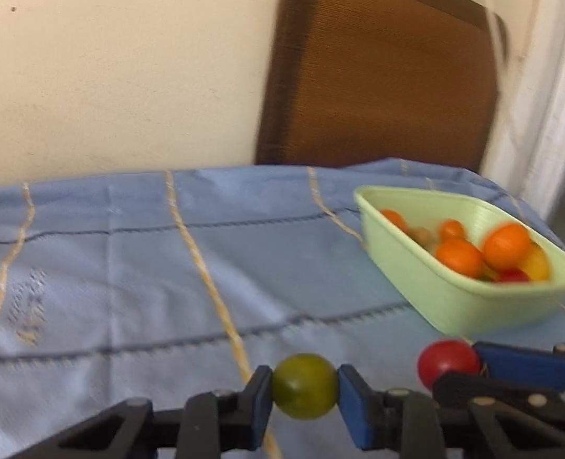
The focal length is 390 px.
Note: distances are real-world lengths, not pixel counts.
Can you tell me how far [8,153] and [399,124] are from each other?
18.51 inches

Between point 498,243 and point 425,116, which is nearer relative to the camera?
point 498,243

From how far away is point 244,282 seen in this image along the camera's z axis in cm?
27.0

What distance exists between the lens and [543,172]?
1.720ft

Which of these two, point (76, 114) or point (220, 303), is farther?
point (76, 114)

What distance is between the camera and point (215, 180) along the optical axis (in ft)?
1.400

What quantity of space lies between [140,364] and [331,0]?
0.388m

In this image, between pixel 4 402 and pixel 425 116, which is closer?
pixel 4 402

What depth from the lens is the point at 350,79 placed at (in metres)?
0.432

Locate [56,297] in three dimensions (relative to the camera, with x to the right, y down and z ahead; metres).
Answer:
(-0.152, 0.040, 0.228)

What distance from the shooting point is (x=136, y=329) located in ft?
0.707

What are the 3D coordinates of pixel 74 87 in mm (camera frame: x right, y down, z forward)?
(-214, -152, 346)

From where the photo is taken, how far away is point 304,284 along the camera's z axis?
0.936 feet

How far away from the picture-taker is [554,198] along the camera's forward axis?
51.6 cm

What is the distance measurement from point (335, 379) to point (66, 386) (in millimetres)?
136

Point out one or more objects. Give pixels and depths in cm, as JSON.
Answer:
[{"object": "blue tablecloth", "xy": [117, 291], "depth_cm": 24.6}, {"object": "pale green tub", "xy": [468, 291], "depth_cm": 21.3}, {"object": "round green fruit", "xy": [305, 386], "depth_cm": 13.5}]

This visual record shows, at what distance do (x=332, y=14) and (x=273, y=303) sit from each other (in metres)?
0.317

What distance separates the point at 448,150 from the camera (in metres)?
0.539
